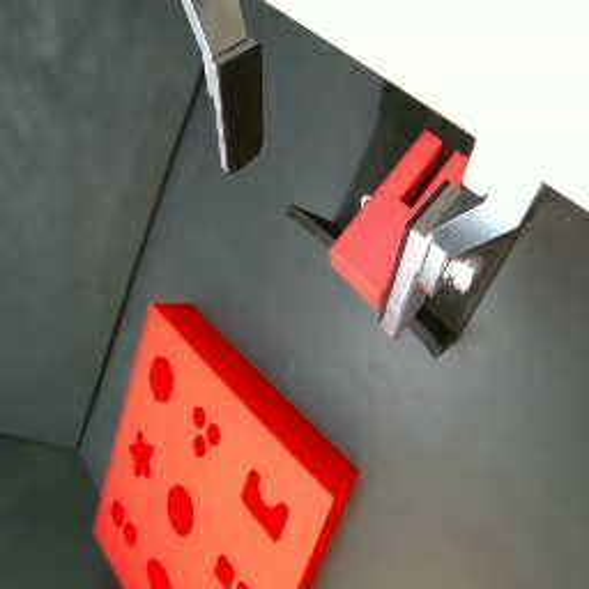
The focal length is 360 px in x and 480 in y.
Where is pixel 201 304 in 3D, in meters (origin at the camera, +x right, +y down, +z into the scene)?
(-0.095, 0.006, 0.399)

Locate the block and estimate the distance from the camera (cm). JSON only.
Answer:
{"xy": [396, 208], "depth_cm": 23.5}

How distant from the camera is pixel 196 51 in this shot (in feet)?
1.253

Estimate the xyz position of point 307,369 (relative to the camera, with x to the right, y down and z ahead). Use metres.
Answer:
(0.018, 0.049, 0.327)

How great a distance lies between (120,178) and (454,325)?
36.8 cm

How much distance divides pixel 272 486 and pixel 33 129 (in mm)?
371

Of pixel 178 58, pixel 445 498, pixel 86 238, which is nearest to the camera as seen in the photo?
pixel 445 498

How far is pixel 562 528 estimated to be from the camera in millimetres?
228

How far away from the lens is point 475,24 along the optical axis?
0.065 m

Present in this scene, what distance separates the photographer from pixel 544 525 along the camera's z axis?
0.233 m

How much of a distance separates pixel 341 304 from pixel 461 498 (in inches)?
5.55

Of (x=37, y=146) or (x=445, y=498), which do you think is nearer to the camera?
(x=445, y=498)

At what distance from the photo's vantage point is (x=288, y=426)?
0.307 meters

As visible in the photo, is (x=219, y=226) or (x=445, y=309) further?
(x=219, y=226)

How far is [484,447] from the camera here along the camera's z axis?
0.251 m

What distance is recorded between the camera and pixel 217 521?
0.318 m

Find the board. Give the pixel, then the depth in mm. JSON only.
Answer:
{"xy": [208, 472], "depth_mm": 324}

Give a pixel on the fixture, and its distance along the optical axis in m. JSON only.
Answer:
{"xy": [316, 224], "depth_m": 0.252}

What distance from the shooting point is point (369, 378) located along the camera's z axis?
11.68 inches

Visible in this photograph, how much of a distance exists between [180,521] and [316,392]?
6.74 inches
